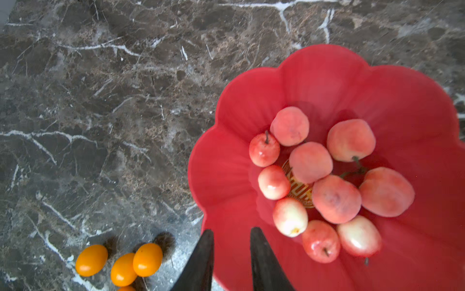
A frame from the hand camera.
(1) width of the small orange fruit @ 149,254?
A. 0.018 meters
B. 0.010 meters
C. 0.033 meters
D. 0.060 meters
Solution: C. 0.033 meters
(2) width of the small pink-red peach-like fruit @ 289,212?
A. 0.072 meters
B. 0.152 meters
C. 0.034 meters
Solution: C. 0.034 meters
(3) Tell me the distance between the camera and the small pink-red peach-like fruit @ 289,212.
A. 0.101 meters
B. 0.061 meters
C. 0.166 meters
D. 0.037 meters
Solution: C. 0.166 meters
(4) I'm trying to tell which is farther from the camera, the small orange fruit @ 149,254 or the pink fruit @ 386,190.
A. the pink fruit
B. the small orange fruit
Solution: B. the small orange fruit
